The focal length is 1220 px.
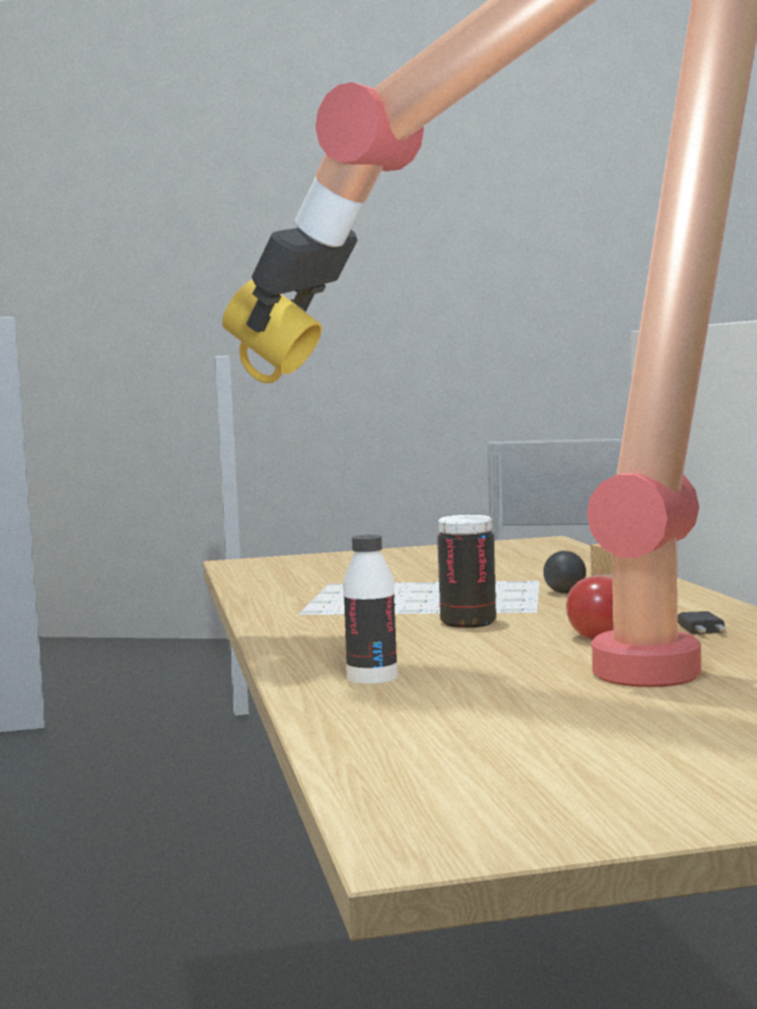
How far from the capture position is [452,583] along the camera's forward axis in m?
1.401

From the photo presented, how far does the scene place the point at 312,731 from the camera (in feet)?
3.393

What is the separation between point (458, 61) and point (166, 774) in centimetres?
242.0

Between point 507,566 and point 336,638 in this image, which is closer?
point 336,638

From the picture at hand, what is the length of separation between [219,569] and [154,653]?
2.803 metres

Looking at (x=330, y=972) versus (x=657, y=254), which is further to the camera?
(x=330, y=972)

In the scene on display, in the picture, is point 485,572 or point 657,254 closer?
point 657,254

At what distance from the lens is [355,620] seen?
1180 millimetres

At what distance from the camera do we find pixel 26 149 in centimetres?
473.4

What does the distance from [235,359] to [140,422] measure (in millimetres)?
464

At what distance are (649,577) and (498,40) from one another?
0.527 metres

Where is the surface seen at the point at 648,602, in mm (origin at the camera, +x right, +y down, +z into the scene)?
(252, 92, 1138)

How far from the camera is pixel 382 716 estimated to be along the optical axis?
1.069m

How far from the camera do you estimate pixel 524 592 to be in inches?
63.29

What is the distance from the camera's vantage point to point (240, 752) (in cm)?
337.3

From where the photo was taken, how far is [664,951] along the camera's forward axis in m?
2.158

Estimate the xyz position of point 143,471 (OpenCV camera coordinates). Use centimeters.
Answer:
(-92.7, -13.0, 479.3)
